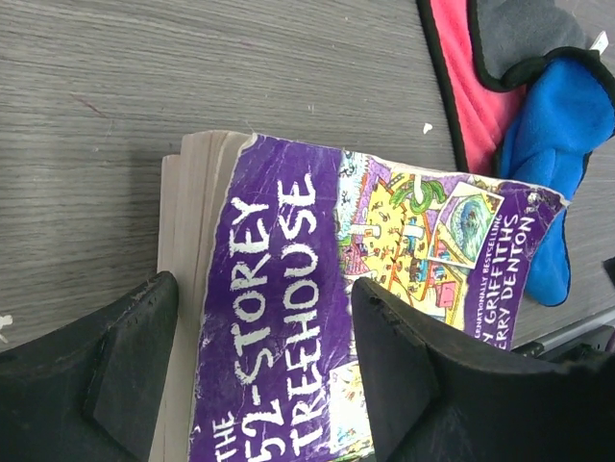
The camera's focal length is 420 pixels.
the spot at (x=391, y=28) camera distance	0.278 m.
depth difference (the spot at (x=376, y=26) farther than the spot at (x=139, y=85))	0.090 m.
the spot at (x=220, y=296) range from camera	0.131 m.
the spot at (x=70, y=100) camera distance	0.162 m.
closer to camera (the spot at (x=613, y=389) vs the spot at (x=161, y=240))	The spot at (x=613, y=389).
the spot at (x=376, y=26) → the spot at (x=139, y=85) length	0.162 m.
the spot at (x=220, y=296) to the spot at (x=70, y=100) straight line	0.107 m.
